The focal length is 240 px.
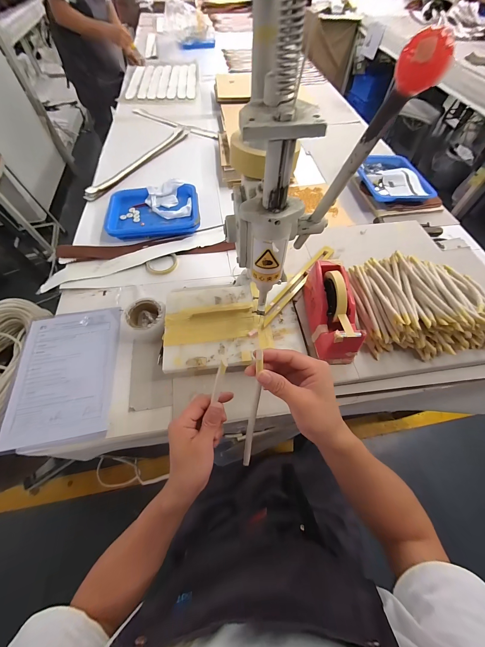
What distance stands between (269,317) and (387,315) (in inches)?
9.18

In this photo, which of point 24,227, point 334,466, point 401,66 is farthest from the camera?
point 24,227

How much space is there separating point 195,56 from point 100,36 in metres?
0.59

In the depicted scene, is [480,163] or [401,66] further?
[480,163]

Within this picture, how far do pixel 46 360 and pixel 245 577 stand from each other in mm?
564

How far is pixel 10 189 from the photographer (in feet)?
4.54

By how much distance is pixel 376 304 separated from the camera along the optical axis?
0.50 metres

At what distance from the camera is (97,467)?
3.396 ft

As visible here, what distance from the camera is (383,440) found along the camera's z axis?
111.8 centimetres

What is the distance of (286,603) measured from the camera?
251 millimetres

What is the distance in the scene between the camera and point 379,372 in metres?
0.50

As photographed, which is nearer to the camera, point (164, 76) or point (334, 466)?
point (334, 466)

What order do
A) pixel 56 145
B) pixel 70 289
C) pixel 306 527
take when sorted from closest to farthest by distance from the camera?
1. pixel 306 527
2. pixel 70 289
3. pixel 56 145

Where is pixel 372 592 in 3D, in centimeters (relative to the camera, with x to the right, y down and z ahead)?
(14.0, 29.0, 26.3)

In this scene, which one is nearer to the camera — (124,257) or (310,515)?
(310,515)

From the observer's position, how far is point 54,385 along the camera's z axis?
0.52 meters

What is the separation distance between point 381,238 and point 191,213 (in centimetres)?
56.7

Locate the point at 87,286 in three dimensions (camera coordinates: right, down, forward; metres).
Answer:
(-0.417, -0.099, 0.658)

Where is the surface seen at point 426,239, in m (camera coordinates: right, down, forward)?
(0.512, -0.234, 0.677)

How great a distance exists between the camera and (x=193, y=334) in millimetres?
532

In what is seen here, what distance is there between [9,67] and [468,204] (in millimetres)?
2947

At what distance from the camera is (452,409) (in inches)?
29.37

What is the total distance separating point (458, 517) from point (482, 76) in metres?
2.26
